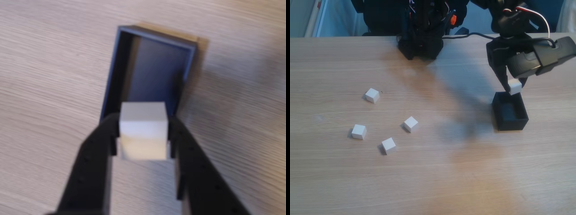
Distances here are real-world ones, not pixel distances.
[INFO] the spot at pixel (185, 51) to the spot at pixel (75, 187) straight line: 10.8 centimeters
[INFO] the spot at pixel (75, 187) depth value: 6.9 centimeters
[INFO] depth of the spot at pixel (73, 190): 6.8 centimeters
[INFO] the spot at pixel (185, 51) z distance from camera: 13.3 centimeters
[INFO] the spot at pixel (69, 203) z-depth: 6.2 centimeters
